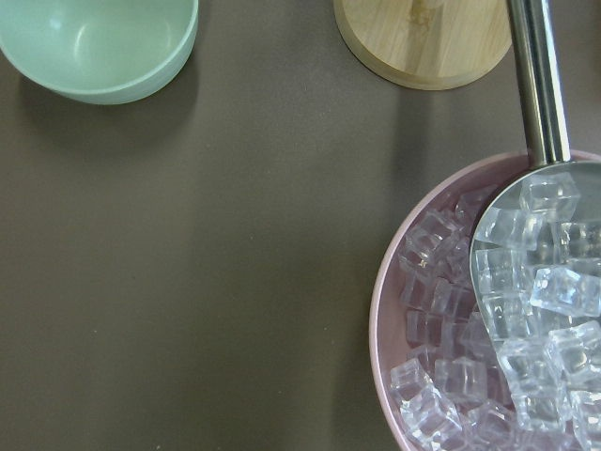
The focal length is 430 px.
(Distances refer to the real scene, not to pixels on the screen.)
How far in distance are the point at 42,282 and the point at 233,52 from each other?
8.85 inches

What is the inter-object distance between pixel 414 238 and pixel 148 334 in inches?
7.63

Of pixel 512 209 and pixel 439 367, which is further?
pixel 439 367

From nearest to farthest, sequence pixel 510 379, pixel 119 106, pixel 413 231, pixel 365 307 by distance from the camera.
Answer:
pixel 510 379 < pixel 413 231 < pixel 365 307 < pixel 119 106

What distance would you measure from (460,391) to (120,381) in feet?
0.73

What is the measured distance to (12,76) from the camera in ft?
1.11

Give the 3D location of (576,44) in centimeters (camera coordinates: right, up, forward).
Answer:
(22.8, 14.9, 35.9)

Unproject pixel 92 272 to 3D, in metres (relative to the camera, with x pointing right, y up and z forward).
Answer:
(-0.150, -0.035, 0.312)

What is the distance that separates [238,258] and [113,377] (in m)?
0.12

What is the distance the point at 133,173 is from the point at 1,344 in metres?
0.15

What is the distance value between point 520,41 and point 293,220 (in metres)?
0.18

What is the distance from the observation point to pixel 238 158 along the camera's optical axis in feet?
1.09

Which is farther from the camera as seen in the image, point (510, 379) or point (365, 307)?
point (365, 307)

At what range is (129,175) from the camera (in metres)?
0.33

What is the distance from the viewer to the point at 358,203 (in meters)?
0.33

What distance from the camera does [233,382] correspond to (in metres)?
0.30

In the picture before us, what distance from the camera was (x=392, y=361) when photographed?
27.3cm

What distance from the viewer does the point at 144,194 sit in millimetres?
324

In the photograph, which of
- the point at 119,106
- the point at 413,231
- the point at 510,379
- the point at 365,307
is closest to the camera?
the point at 510,379

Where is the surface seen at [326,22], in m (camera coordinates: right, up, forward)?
(0.020, 0.165, 0.355)

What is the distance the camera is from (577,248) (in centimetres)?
23.7

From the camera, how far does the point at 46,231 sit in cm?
31.6
